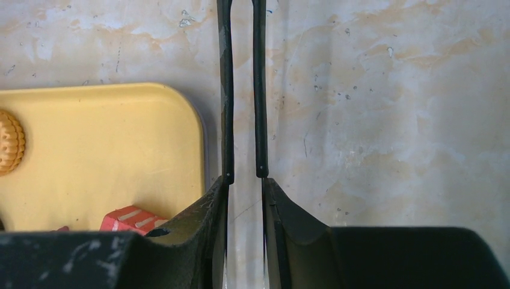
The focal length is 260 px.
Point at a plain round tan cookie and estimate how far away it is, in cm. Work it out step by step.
Position in the image: (11, 130)
Opposite edges: (12, 115), (12, 170)
Size in the image = 170 − 115 = 55 px
Real size ≈ 3.8 cm
Distance = focal length × real size ÷ size in the image = 260 × 3.8 ÷ 55 = 18.0 cm
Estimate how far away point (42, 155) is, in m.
0.18
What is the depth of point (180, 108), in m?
0.17
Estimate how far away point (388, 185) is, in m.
0.17
